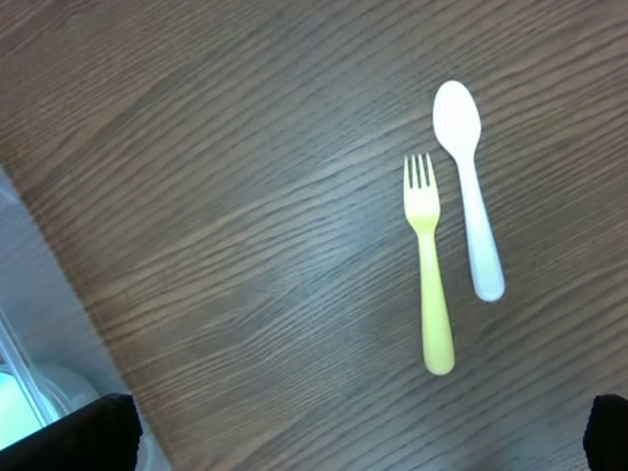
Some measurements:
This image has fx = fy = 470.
Is the yellow fork at pixel column 422, row 198 inside a full-height crop that spans from the image's left edge to the gripper?
No
If only the right half of the picture were blacked out, would the white handle at pixel column 483, row 252 be mostly blacked out too?
Yes
